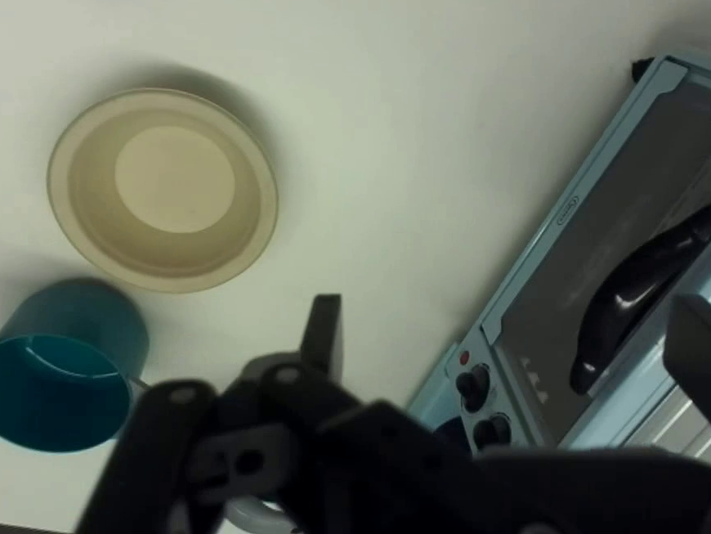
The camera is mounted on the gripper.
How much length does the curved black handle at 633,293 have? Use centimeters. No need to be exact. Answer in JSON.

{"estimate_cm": 11}

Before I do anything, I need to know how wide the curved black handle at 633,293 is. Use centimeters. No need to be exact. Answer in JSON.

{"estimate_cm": 3}

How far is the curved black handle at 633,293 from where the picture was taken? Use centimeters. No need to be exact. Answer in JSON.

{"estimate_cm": 33}

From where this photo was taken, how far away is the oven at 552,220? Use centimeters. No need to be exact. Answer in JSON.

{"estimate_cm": 47}

